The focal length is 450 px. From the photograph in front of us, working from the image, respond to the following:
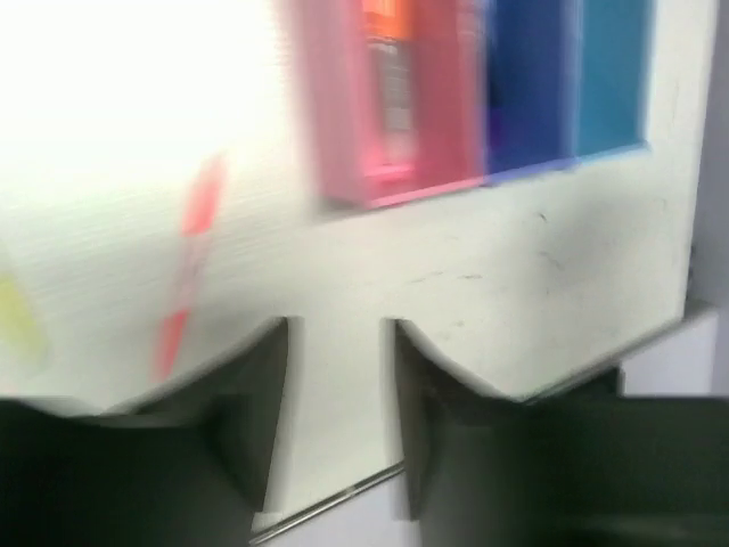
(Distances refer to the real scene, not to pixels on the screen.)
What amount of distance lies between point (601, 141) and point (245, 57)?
0.27 m

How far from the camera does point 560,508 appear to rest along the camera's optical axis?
0.124 feet

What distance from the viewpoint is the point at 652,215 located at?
45.3 centimetres

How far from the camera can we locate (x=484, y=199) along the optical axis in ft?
1.15

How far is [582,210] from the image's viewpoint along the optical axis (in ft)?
1.32

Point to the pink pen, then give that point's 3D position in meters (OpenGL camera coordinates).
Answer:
(188, 262), at (-0.098, 0.009, -0.262)

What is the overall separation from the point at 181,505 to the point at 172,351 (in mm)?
220

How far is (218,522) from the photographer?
0.270 feet

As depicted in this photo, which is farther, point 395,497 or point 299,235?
point 395,497

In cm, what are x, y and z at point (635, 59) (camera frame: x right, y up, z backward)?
(19.3, 15.1, -30.5)

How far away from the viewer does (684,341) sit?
536 mm

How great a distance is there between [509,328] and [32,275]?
35.2cm

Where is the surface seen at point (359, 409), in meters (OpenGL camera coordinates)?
(0.003, -0.102, -0.345)

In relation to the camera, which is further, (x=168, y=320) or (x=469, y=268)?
(x=469, y=268)

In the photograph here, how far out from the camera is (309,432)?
1.083ft

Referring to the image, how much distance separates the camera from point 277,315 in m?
0.30

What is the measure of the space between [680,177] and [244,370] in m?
0.53
